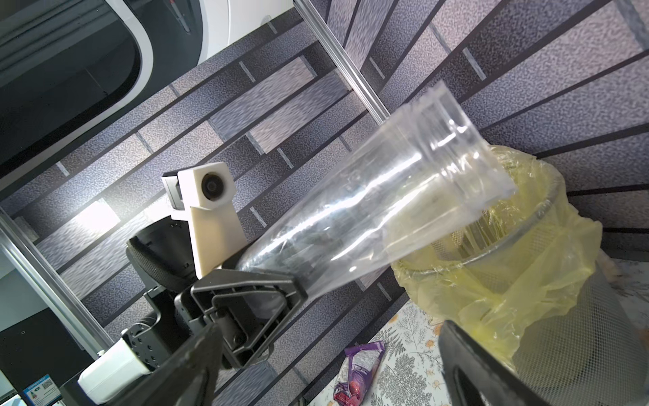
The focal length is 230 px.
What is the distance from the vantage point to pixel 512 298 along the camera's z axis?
0.23 metres

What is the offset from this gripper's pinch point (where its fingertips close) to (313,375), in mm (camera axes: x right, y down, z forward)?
(-45, 439, 605)

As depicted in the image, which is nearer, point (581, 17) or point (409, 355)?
point (581, 17)

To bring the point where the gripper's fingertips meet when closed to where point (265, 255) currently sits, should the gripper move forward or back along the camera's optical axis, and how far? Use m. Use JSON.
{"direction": "forward", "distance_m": 0.065}

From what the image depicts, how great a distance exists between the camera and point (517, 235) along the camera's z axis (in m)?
0.23

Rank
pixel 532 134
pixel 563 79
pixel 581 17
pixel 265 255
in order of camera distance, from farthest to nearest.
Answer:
pixel 532 134
pixel 563 79
pixel 581 17
pixel 265 255

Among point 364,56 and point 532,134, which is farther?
point 364,56

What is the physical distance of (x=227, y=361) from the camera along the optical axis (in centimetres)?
17.5

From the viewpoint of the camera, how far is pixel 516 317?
22.3 centimetres

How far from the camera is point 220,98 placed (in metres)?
0.68

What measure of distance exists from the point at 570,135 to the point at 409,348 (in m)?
0.53

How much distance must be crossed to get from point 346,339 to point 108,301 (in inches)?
26.73

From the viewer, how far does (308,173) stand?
723mm

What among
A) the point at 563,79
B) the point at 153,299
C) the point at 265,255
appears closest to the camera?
the point at 265,255

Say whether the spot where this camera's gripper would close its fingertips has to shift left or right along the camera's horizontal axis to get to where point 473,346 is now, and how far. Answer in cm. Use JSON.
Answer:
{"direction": "right", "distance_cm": 5.1}

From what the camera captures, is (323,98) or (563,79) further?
(323,98)

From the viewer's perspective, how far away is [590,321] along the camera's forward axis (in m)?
0.34

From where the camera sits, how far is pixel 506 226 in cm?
40.1

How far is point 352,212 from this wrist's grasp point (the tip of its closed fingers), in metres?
0.05

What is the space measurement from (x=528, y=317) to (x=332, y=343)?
0.61 meters

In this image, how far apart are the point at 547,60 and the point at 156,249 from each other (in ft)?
1.99

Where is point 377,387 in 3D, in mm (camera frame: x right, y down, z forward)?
(119, 407, 541)

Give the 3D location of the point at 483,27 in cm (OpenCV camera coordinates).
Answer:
(28.1, -29.8, 40.8)

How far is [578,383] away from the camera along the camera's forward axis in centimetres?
30.3

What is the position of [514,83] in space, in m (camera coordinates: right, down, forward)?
(0.348, -0.211, 0.423)

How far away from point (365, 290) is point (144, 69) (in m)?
2.19

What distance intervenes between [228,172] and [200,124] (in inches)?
23.07
